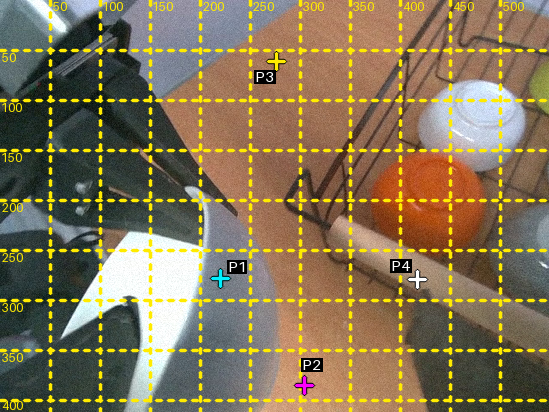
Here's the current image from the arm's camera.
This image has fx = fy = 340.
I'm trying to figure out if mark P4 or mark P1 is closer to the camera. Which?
Mark P1
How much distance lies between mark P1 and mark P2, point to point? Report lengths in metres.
About 0.290 meters
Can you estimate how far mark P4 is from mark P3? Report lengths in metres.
About 0.467 meters
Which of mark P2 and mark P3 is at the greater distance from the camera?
Mark P3
